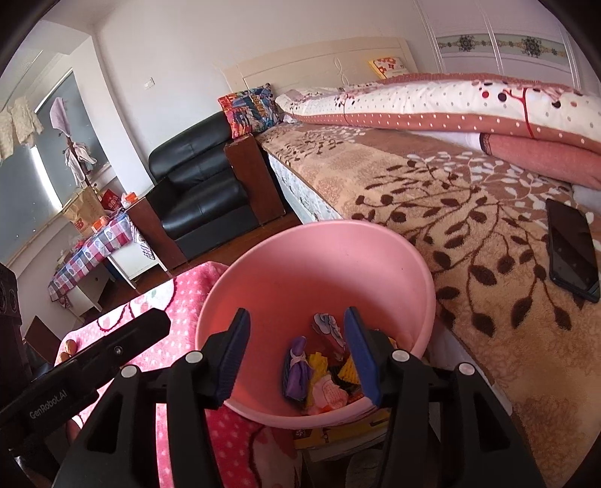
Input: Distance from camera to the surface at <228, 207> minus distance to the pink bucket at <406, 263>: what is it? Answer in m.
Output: 1.083 metres
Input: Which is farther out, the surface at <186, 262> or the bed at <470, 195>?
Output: the surface at <186, 262>
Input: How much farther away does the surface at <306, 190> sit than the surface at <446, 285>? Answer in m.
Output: 0.472 metres
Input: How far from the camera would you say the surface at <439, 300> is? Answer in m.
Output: 0.185 metres
